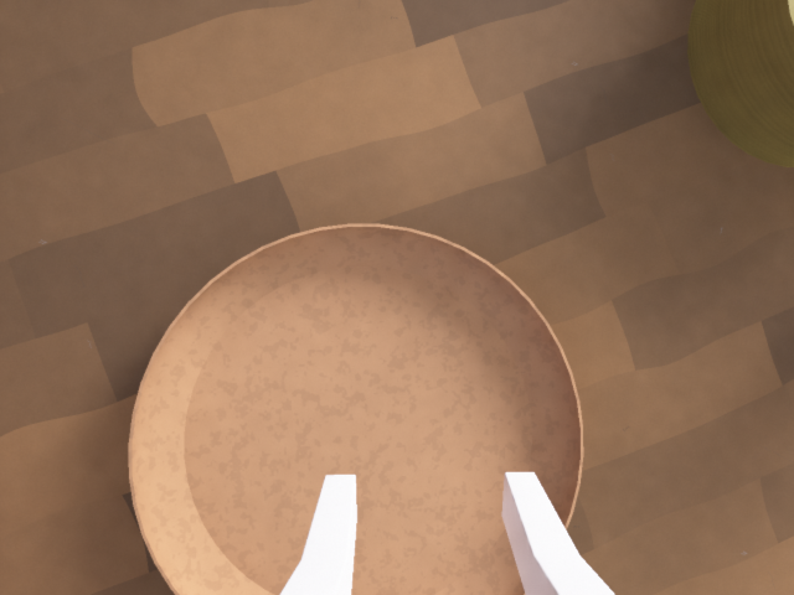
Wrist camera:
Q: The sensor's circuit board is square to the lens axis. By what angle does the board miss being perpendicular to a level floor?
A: 84 degrees
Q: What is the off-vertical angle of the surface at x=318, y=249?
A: 50 degrees
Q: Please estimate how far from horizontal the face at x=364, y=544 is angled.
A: 0 degrees
